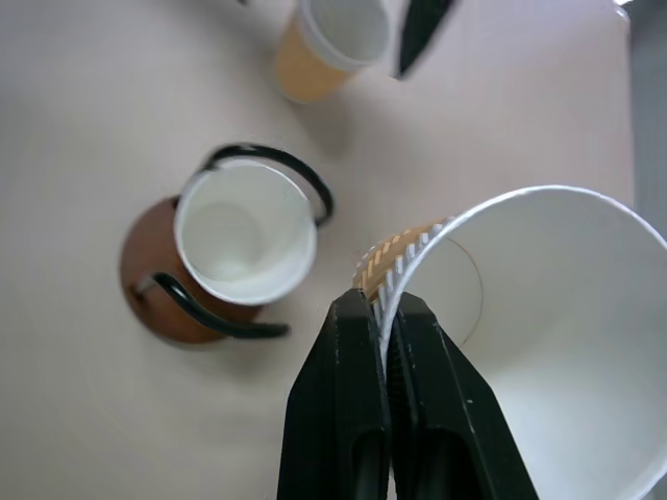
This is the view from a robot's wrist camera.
In this image, the depth of point column 286, row 45 is roughly 0.299 m.
In this image, the depth of point column 260, row 134 is roughly 0.331 m.
The range from the camera to point column 256, row 189 is 0.243 m.
The camera is separated from point column 420, row 316 by 0.074 m.
Out of point column 390, row 319 and point column 291, row 76, closest to the camera is point column 390, row 319.
